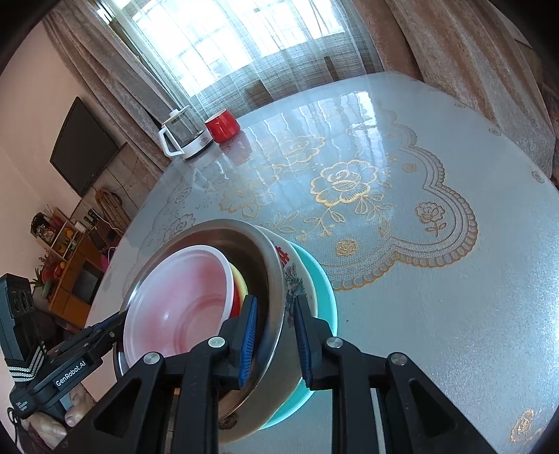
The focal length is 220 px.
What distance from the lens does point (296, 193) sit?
0.918 feet

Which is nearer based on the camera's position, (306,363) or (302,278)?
(306,363)

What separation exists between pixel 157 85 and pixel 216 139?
0.699 metres

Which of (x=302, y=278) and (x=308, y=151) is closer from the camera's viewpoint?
(x=302, y=278)

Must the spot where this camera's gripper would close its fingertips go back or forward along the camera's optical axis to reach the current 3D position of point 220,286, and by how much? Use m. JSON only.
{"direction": "forward", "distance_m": 0.034}

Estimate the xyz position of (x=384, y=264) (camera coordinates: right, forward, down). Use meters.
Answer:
(0.095, 0.168, 0.018)

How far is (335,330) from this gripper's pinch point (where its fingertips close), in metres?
0.052

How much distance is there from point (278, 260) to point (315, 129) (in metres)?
0.361

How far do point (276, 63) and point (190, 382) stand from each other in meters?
1.104

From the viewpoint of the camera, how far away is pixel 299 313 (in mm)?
97

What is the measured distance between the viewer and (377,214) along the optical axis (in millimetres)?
201

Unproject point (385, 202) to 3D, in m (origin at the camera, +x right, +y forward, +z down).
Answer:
(0.118, 0.205, -0.044)

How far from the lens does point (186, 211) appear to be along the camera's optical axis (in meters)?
0.406

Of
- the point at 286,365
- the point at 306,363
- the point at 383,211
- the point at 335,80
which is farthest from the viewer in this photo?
the point at 335,80

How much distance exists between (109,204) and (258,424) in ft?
6.980

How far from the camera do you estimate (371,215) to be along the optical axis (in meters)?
0.204

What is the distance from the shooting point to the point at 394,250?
0.171 metres

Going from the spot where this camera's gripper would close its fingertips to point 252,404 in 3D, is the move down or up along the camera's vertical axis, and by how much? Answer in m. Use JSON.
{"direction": "down", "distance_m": 0.057}

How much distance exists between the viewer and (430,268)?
145 millimetres

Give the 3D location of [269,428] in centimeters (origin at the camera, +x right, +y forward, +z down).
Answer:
(-0.4, 12.3, 14.6)

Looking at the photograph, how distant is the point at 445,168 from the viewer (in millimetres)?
188

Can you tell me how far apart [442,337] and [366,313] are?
2.63 inches

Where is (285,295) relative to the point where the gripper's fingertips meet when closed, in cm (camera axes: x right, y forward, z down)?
(0.5, -1.3, -0.8)

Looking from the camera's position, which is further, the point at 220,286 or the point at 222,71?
the point at 222,71

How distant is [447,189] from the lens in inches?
6.84

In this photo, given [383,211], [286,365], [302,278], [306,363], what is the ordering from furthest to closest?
1. [383,211]
2. [302,278]
3. [286,365]
4. [306,363]

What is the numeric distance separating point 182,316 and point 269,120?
561mm
